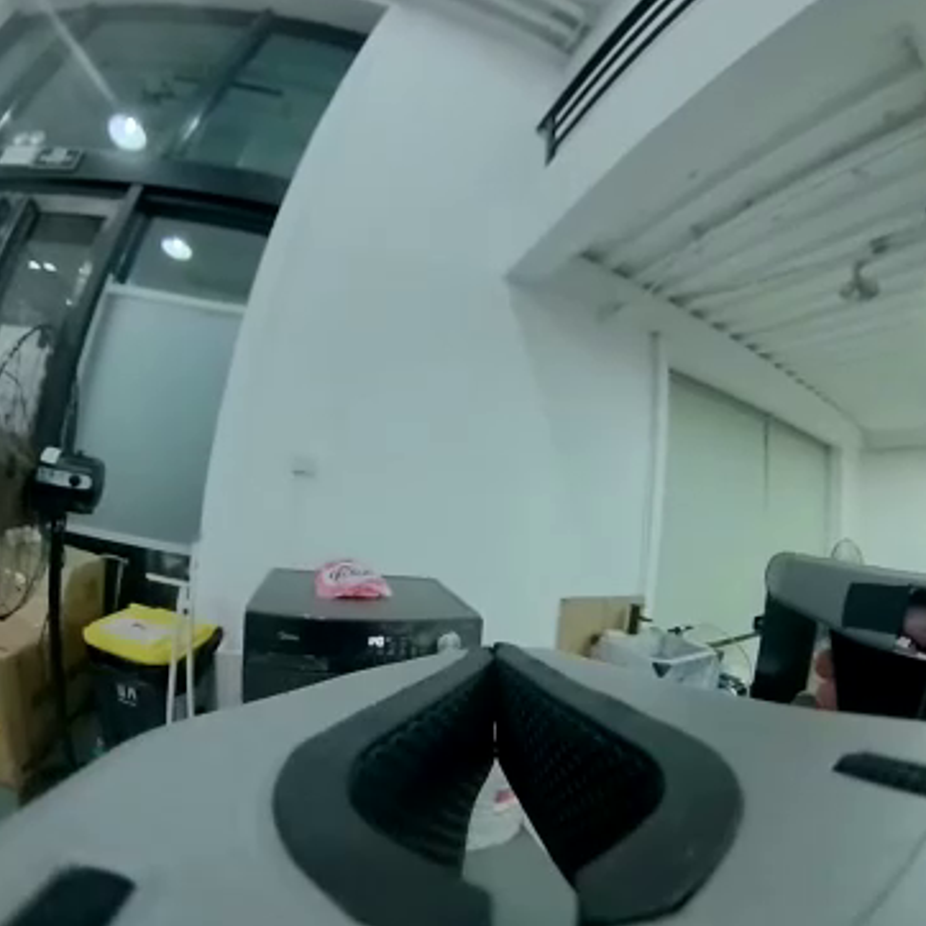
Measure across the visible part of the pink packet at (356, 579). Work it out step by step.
Physical size ≈ 19.6 cm
Endpoints: (315, 579), (382, 579)
Size in pixels = 382 - 315 = 67 px
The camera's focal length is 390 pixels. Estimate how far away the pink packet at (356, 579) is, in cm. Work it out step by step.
Distance = focal length × physical size / size in pixels = 390 × 19.6 / 67 = 114.1 cm
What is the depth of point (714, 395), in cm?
294.2
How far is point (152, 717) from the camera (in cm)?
89.8
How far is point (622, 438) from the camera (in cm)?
223.8
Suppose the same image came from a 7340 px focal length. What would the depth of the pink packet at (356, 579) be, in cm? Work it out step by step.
Distance = focal length × physical size / size in pixels = 7340 × 19.6 / 67 = 2147.2 cm
